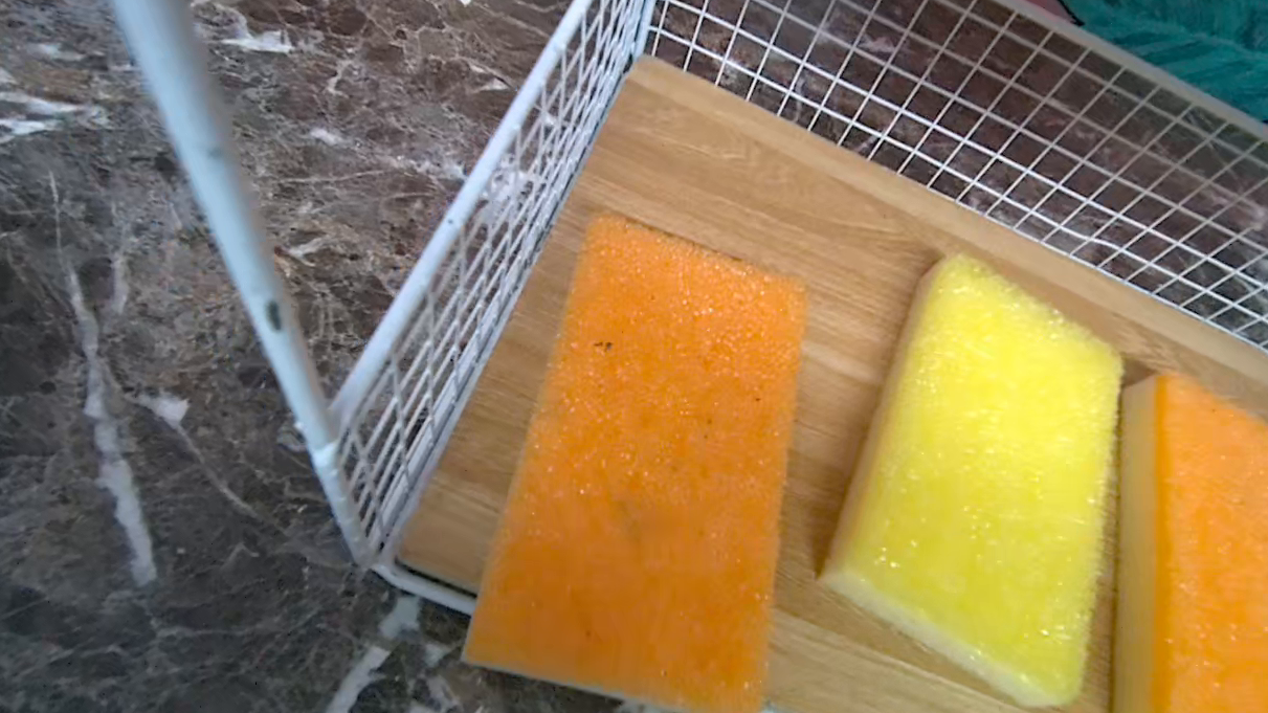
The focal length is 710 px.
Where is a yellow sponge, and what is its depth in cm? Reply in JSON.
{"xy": [972, 529], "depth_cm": 19.6}
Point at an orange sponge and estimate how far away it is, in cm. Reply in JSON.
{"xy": [637, 547], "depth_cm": 17.0}
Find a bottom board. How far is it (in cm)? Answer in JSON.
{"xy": [699, 168], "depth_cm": 25.0}
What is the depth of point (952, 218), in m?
0.28
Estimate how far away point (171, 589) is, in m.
0.17
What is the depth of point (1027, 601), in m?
0.19
